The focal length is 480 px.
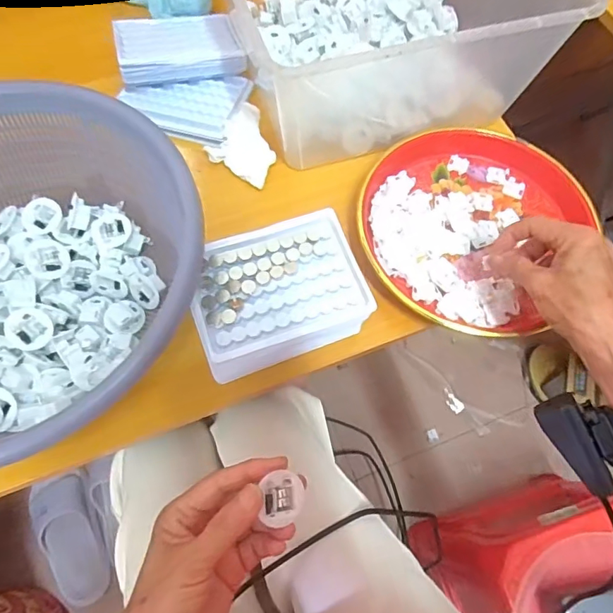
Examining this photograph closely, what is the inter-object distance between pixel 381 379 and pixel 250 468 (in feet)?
2.136

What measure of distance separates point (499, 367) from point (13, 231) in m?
0.899

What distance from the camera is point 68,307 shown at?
0.401m

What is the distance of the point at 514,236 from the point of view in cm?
39.4

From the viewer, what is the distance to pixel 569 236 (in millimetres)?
353

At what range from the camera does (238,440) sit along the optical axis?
1.485 feet

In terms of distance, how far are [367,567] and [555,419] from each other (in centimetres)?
19.0

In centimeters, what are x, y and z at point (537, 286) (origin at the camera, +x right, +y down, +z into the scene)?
(17.1, -1.5, 36.1)

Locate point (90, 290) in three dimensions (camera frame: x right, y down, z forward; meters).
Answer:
(-0.188, -0.014, 0.418)

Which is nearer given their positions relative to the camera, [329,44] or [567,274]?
[567,274]

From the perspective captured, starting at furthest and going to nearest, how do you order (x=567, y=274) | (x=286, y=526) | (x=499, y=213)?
(x=499, y=213) > (x=567, y=274) > (x=286, y=526)

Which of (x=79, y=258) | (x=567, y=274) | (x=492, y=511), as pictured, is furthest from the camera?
(x=492, y=511)

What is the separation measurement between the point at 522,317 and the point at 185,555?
1.088 ft

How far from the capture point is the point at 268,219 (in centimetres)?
48.6

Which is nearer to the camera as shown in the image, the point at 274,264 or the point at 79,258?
the point at 274,264

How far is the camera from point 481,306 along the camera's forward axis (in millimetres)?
432

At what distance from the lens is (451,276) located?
44.4 cm

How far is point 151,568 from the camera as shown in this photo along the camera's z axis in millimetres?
270

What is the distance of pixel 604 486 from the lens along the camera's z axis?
1.137 feet

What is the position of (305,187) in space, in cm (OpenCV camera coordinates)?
(-0.1, -12.1, 49.4)

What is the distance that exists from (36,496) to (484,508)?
73.9cm

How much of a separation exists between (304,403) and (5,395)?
9.91 inches

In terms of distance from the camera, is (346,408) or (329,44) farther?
(346,408)
